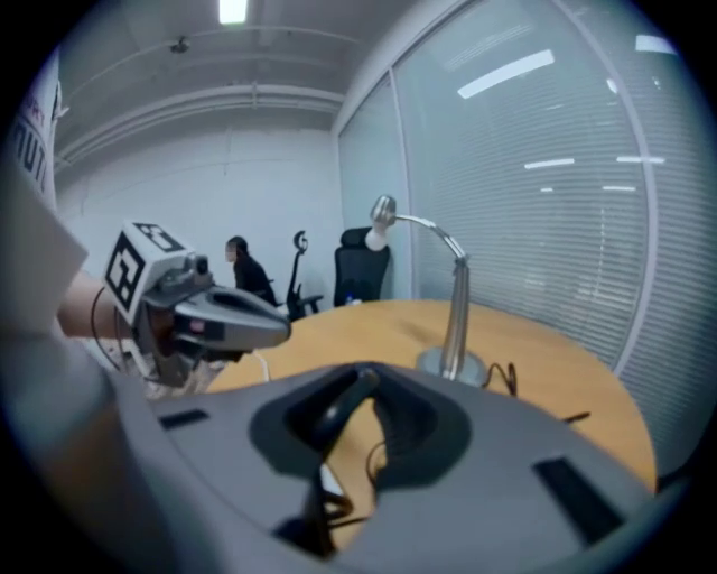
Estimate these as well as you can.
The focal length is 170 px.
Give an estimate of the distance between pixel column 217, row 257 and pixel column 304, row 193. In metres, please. Approx. 1.244 m.
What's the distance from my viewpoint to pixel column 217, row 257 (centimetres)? Approx. 154.0 cm.
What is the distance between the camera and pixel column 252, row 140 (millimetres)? Approx. 1464 mm.
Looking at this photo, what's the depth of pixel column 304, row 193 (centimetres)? Approx. 181.9 cm.
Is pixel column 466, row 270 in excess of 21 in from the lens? No.
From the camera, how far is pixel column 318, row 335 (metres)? Approx. 0.528 m.
